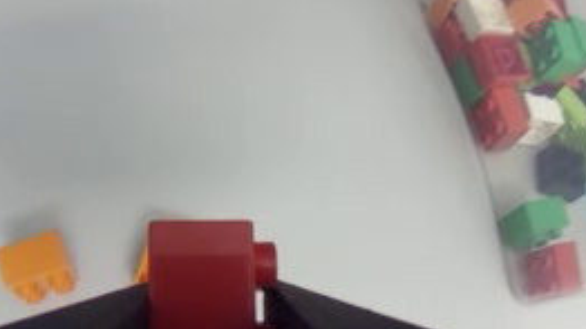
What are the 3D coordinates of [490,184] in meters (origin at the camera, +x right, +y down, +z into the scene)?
(0.128, 0.013, 0.312)

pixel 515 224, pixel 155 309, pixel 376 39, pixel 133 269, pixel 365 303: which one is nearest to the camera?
pixel 155 309

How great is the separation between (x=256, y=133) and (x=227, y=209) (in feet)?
0.163

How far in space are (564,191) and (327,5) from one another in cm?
20.3

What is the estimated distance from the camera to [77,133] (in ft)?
0.858

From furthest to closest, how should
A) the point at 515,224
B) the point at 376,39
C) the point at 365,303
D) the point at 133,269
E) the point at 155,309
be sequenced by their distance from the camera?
the point at 376,39
the point at 515,224
the point at 365,303
the point at 133,269
the point at 155,309

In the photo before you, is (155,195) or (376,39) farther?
(376,39)

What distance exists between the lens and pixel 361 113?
0.315m

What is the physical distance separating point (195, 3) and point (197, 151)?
10.9cm

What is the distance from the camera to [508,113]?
11.26 inches

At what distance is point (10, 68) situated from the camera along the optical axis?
0.267 meters

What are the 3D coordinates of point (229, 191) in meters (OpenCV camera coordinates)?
(-0.034, 0.014, 0.270)

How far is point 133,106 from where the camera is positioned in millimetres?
277

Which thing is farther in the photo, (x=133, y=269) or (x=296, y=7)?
(x=296, y=7)

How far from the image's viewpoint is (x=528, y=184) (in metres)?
0.271

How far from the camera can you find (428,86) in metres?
0.339

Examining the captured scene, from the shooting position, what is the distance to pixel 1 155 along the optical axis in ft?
0.802

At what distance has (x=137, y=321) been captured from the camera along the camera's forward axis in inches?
3.31

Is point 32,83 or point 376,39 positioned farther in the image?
point 376,39

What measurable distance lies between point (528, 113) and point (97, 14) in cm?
26.8

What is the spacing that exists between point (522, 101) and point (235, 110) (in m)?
0.167

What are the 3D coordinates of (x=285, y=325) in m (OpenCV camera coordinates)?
(-0.001, 0.030, 0.092)

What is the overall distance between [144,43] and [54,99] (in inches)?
2.60
